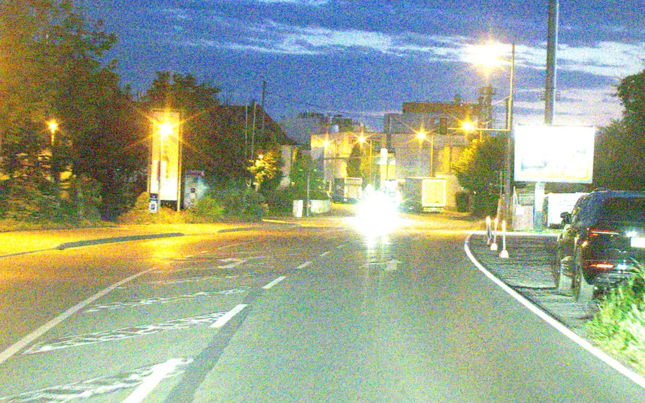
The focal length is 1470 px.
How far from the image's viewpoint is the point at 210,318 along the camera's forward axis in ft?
55.9

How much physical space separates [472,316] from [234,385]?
24.4ft

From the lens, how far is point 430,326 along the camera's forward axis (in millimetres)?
16336

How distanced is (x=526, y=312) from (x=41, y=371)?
8176 mm

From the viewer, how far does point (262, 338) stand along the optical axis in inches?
579

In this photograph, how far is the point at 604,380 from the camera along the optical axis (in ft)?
39.1

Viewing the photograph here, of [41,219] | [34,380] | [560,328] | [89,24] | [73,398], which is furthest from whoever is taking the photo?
[89,24]

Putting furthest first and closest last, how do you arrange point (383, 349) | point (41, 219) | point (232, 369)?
point (41, 219), point (383, 349), point (232, 369)

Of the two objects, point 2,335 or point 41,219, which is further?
point 41,219

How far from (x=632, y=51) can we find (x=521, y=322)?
4039 mm

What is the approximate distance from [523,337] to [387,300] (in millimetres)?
4993

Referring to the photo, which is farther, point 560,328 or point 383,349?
point 560,328

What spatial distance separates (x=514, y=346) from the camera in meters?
14.5

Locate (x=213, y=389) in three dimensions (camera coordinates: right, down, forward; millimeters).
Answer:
(-813, 1392, 10974)

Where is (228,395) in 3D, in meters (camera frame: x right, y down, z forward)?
(-0.67, 1.39, 10.60)

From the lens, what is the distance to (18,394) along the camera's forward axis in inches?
417

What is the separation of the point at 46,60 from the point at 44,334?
28218mm

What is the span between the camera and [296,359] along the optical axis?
13.1m

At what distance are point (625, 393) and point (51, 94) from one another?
33.9m

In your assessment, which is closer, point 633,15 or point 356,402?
point 356,402

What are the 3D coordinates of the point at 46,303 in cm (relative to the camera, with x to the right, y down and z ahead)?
(-345, 128, 1850)

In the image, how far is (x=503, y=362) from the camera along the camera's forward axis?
13.2 meters

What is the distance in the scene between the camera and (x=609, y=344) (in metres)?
14.4
